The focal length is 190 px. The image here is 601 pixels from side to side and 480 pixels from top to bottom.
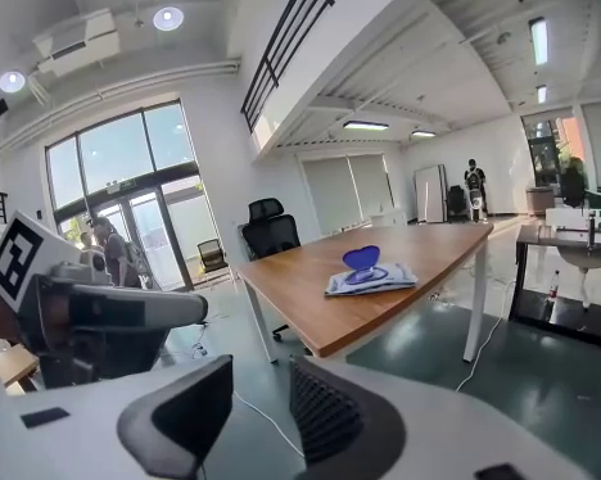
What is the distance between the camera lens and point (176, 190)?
365.6 cm

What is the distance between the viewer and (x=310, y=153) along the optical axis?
15.527 feet

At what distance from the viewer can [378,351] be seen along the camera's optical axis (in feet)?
4.397

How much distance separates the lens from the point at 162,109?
10.905 feet

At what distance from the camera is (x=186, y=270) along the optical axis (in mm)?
3721

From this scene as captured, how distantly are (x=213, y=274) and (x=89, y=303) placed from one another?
4.284m

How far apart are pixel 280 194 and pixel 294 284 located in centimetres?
391.4

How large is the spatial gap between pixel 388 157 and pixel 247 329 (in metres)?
6.109

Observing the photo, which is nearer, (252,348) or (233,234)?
(252,348)

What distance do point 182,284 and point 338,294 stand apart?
4248mm

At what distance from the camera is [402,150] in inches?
232.23

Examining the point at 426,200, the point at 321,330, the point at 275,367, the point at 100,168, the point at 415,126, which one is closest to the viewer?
the point at 321,330

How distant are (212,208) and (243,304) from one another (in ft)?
7.286

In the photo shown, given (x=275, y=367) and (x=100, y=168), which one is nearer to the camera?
(x=275, y=367)

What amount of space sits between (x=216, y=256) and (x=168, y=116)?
3439mm

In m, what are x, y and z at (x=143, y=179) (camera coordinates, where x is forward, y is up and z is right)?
(3.245, 1.412, -3.265)

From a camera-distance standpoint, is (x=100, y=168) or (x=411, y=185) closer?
(x=100, y=168)

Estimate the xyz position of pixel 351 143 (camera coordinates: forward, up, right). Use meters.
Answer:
(5.271, 2.682, 1.467)

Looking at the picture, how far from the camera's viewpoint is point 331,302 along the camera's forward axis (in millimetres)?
468

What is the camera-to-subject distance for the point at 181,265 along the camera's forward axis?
144.54 inches

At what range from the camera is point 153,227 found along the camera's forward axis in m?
3.410

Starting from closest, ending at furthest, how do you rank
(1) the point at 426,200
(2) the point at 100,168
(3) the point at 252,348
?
(3) the point at 252,348 < (2) the point at 100,168 < (1) the point at 426,200

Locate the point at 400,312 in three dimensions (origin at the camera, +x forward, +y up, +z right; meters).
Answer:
(0.395, -0.150, 0.219)
